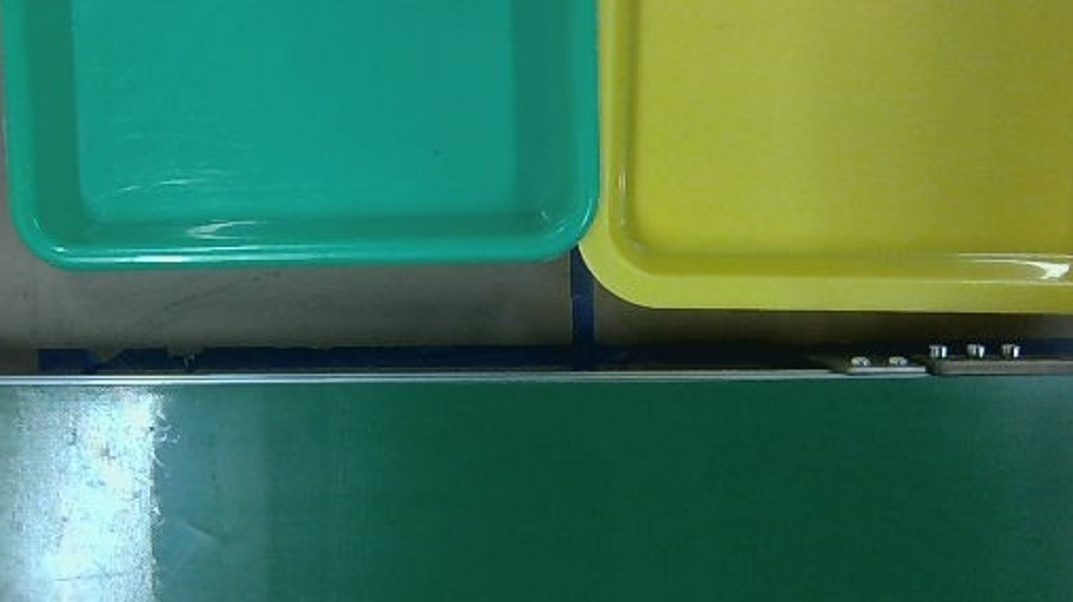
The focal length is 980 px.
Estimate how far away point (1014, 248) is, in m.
0.439
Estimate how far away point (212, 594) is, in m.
0.383
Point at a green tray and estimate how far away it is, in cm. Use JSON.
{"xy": [300, 36], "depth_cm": 42.9}
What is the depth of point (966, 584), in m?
0.381
